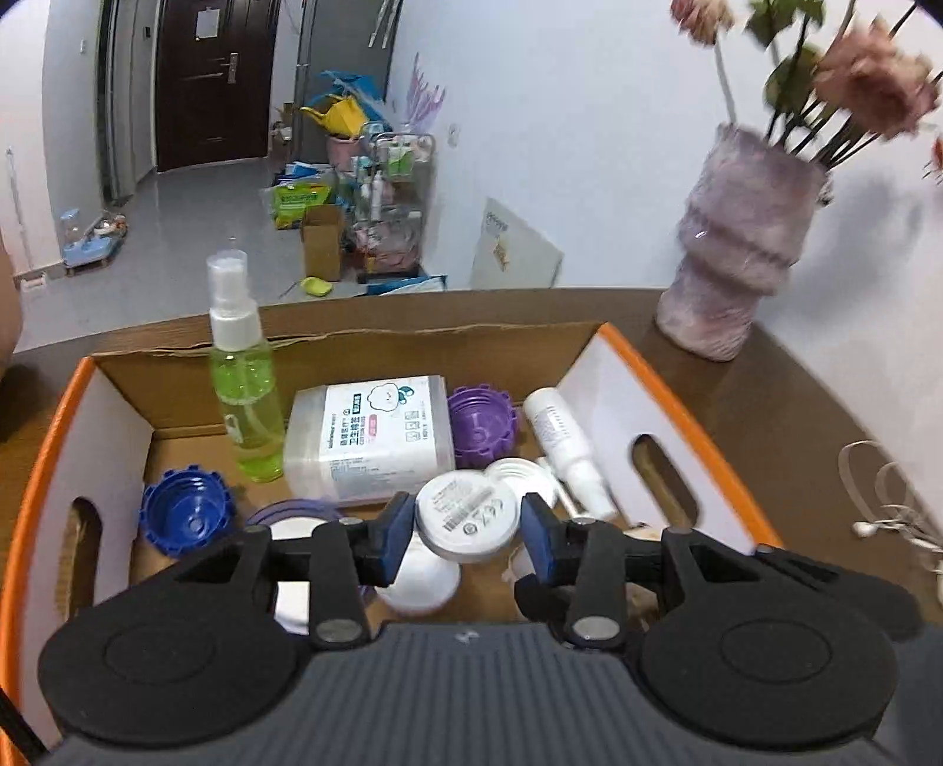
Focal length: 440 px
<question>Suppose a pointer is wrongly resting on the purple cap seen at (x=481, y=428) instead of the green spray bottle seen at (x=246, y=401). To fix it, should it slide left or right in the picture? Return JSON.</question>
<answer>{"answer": "left"}</answer>
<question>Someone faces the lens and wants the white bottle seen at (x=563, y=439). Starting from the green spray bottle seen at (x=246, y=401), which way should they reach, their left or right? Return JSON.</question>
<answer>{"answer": "left"}</answer>
